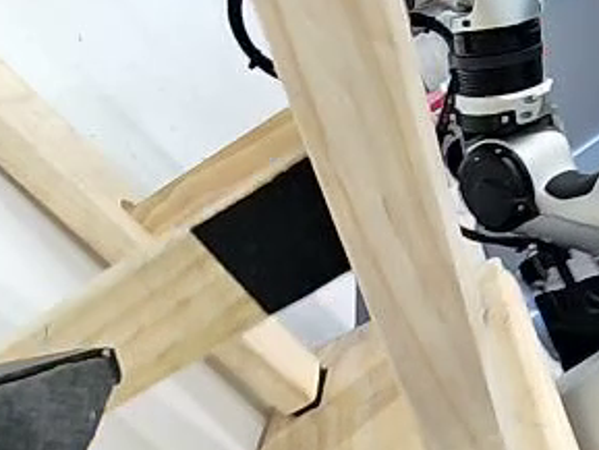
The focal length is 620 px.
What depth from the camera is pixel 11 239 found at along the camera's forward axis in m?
0.294

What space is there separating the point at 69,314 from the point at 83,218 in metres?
0.116

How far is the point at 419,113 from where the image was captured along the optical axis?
0.109m

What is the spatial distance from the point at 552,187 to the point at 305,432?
0.259 metres

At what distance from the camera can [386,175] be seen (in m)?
0.110

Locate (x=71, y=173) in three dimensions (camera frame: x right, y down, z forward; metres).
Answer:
(-0.097, -0.020, 0.315)

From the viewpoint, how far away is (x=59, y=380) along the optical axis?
9.1 centimetres

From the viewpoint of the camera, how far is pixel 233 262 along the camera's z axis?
19.0 centimetres

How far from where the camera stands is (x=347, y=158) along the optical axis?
110 millimetres

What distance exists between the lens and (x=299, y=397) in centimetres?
33.3

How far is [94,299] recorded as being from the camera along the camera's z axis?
20.2 centimetres

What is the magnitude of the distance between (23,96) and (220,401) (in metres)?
0.163

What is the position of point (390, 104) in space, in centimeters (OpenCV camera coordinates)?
(1.5, -1.9, 10.7)

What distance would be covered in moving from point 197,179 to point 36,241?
0.073 m

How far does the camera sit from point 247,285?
0.624 feet

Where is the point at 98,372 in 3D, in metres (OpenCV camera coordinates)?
(-0.030, 0.023, 0.101)

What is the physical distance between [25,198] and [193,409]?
11.8 cm
